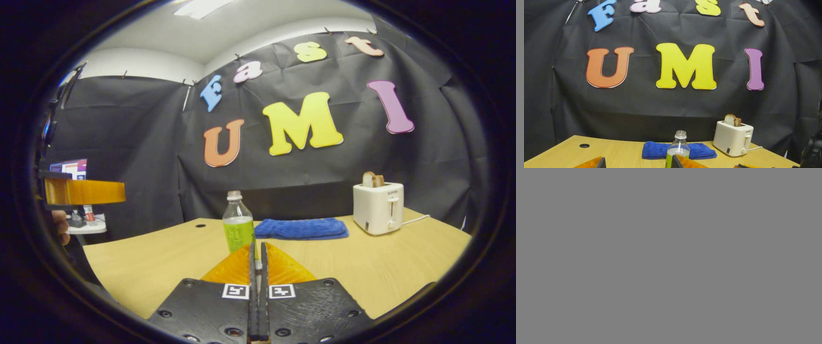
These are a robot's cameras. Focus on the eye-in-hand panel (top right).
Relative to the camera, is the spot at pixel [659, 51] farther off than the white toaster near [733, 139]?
yes

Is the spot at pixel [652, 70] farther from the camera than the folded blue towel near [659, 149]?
yes

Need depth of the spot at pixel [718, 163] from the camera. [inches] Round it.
16 in

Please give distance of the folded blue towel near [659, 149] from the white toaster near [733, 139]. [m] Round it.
0.32 m

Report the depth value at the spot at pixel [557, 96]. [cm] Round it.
61 cm

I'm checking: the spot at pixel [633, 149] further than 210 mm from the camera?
yes

